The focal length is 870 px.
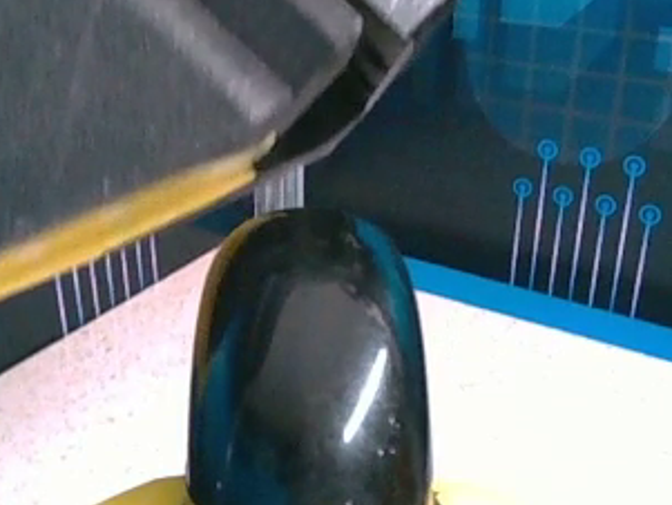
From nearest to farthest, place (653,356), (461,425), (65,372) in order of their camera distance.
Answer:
(461,425)
(65,372)
(653,356)

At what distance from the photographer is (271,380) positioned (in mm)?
70

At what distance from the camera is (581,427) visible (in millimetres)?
614

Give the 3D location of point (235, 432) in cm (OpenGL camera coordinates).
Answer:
(-0.8, -1.4, -6.9)

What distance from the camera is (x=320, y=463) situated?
0.07 meters

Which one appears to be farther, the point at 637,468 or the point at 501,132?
the point at 501,132

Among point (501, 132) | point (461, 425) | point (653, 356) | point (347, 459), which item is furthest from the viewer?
point (501, 132)

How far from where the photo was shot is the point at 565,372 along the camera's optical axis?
2.221 feet

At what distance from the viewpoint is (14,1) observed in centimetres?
7.7

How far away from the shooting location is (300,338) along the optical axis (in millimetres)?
71

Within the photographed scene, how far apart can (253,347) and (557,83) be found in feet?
2.30

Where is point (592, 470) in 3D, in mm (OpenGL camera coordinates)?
(165, -140, -572)

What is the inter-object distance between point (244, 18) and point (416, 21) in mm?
23

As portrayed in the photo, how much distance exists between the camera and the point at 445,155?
2.653 ft

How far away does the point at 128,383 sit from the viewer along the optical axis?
65.2 centimetres

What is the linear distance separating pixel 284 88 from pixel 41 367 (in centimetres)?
63.5

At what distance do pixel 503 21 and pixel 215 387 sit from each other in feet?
2.32

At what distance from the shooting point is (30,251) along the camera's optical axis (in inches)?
3.13

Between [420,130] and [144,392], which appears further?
[420,130]

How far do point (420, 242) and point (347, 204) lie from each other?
0.09m

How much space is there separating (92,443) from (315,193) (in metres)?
0.40

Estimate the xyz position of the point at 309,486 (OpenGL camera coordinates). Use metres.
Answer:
(-0.002, -0.018, -0.068)

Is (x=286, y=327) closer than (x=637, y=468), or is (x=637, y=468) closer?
(x=286, y=327)
